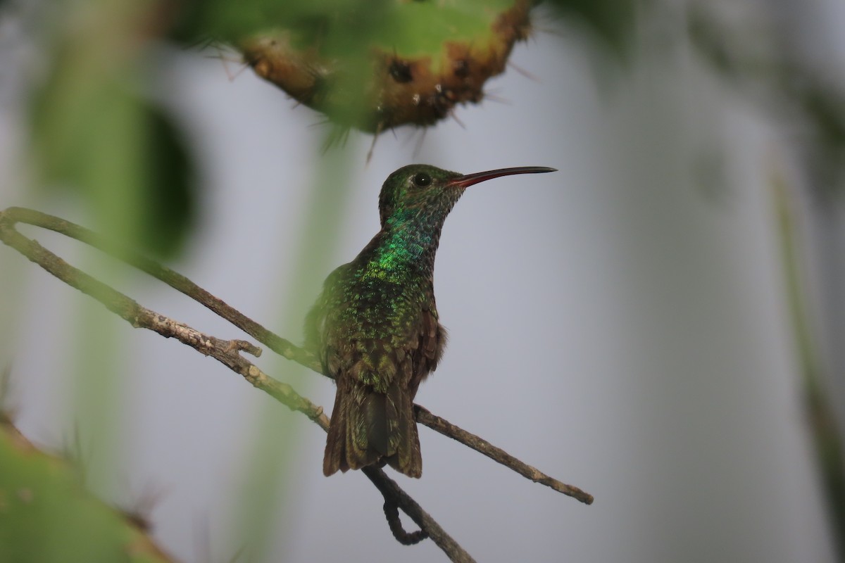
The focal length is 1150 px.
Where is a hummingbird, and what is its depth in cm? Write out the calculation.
Pixel: (386, 321)
Opposite edges: (351, 469), (427, 165)
Size in pixels = √((427 - 351)² + (469 - 165)²) = 313 px
Real size ≈ 7.5 cm
Depth = focal length × real size / size in pixels = 1150 × 7.5 / 313 = 27.6 cm
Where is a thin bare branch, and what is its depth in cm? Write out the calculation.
Pixel: (497, 453)
Opposite edges: (414, 411), (591, 502)
Size in pixels = √((591 - 414)² + (502 - 411)²) = 199 px
Real size ≈ 3.7 cm
Depth = focal length × real size / size in pixels = 1150 × 3.7 / 199 = 21.4 cm
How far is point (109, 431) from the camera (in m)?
0.120
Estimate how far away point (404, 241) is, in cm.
30.5
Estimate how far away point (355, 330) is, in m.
0.273
